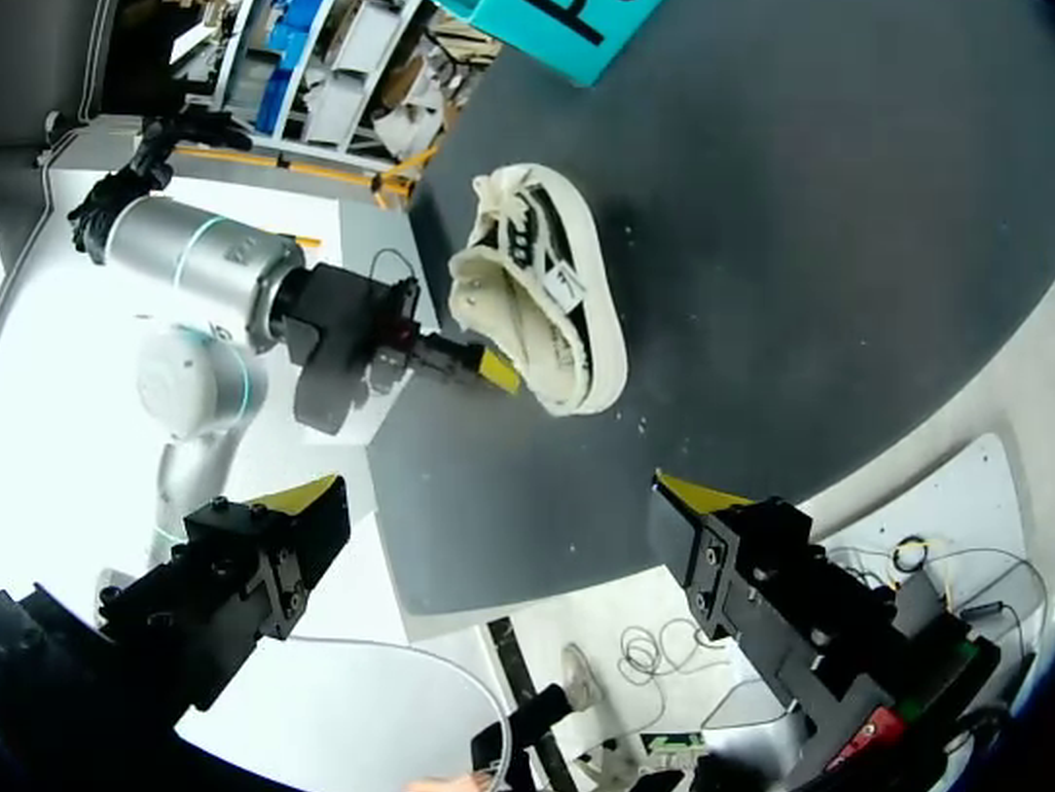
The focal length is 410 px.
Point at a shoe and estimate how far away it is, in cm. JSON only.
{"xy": [530, 290], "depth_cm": 30.2}
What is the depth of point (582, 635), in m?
1.213
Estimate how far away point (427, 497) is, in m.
0.582
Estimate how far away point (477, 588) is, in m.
0.464
